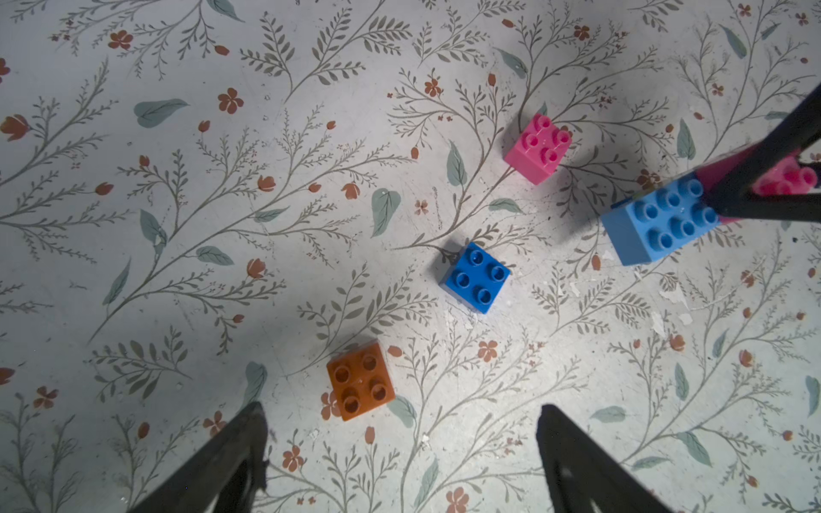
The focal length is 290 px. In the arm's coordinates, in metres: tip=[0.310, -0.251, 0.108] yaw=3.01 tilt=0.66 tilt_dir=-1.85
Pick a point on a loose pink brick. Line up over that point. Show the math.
Loose pink brick: pixel (537, 148)
Going straight down, the gripper lands at: (394, 368)
Offset right in the picture: about 0.095 m
Offset up in the picture: about 0.136 m
Picture right, in the arm's axes = (cos(yaw), sin(yaw)) = (cos(3.01), sin(3.01)) = (-0.991, 0.131)
Picture up, in the arm's axes = (-sin(yaw), cos(yaw)) = (-0.131, -0.991)
Move = offset right * picture right + offset up * picture up = 0.095 * (-0.991, 0.131) + 0.136 * (-0.131, -0.991) = (-0.112, -0.122) m
Target = tip + move = (0.310, -0.251) + (-0.112, -0.122) = (0.198, -0.373) m
Distance to move = sqrt((-0.112)^2 + (-0.122)^2) = 0.166 m
Lined up already (within 0.02 m)? 0.166 >= 0.02, so no
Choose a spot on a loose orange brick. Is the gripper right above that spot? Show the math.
Loose orange brick: pixel (360, 381)
Going straight down, the gripper lands at: (394, 368)
Offset right in the picture: about -0.021 m
Offset up in the picture: about -0.003 m
Picture right, in the arm's axes = (cos(yaw), sin(yaw)) = (cos(3.01), sin(3.01)) = (-0.991, 0.131)
Picture up, in the arm's axes = (-sin(yaw), cos(yaw)) = (-0.131, -0.991)
Move = offset right * picture right + offset up * picture up = -0.021 * (-0.991, 0.131) + (-0.003) * (-0.131, -0.991) = (0.021, 0.000) m
Target = tip + move = (0.310, -0.251) + (0.021, 0.000) = (0.331, -0.251) m
Distance to move = sqrt(0.021^2 + 0.000^2) = 0.021 m
Lined up (within 0.02 m)? 0.021 >= 0.02, so no
